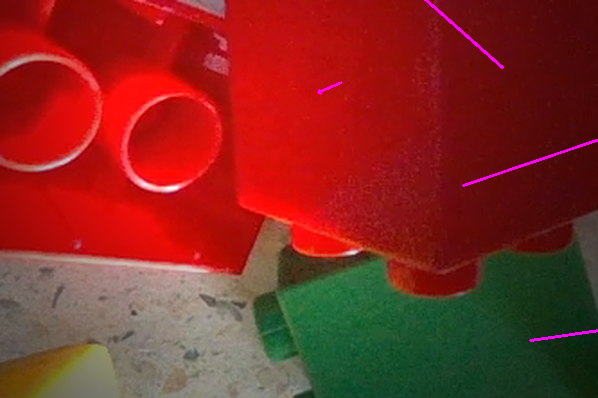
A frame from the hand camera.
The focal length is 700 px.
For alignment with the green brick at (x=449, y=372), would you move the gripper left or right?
Right.
